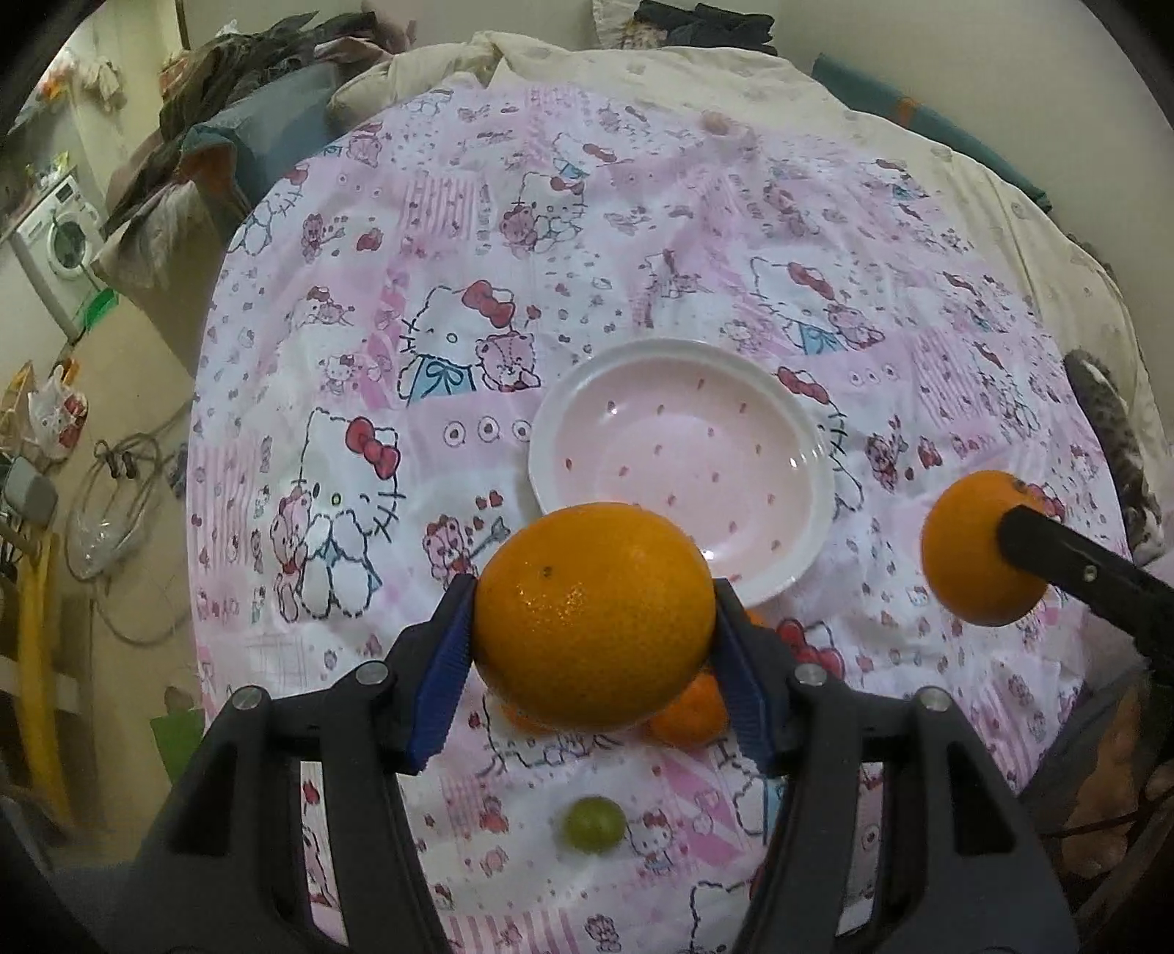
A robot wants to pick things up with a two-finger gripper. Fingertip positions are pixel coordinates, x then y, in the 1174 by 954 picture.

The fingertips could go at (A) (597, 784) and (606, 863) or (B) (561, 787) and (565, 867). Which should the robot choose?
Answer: A

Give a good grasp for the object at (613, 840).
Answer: [[545, 837], [644, 808]]

